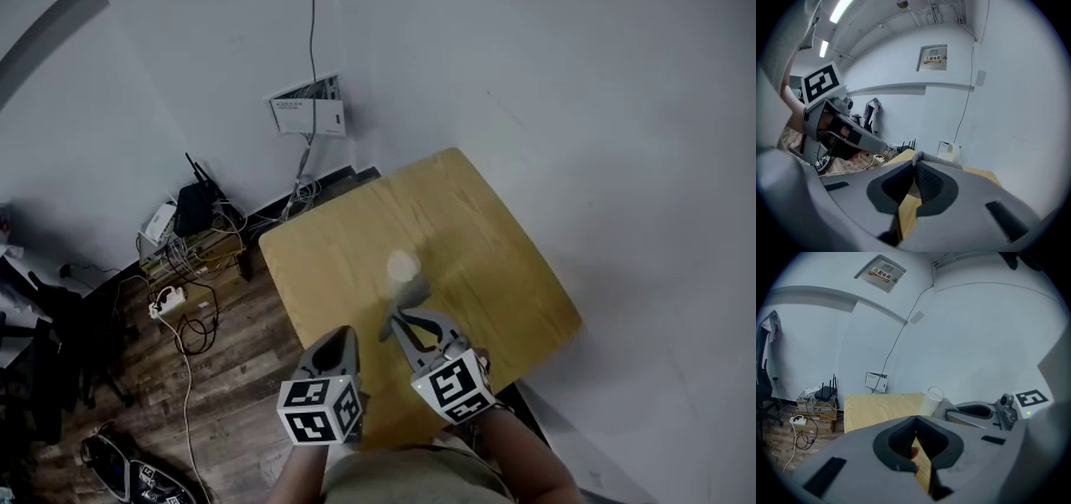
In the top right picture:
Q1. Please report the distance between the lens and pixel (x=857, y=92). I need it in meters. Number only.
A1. 2.048

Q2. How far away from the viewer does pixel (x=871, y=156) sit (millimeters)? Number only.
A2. 1297

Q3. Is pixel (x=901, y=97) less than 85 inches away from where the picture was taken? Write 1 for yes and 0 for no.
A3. 1

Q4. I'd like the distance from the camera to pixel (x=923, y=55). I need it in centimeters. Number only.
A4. 98.8

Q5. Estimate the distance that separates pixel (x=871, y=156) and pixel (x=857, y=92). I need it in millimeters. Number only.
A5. 2169

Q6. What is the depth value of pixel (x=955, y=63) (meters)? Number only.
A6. 0.767

